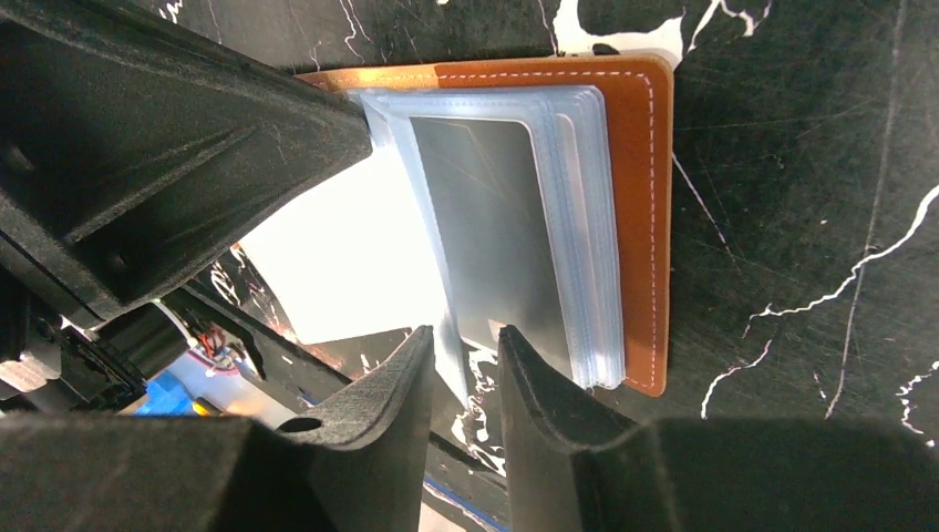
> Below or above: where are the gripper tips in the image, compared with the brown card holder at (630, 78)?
below
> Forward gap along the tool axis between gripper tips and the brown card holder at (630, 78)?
roughly 0.010 m
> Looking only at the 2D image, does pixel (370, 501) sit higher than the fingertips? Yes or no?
no
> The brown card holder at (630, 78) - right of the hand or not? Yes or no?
yes
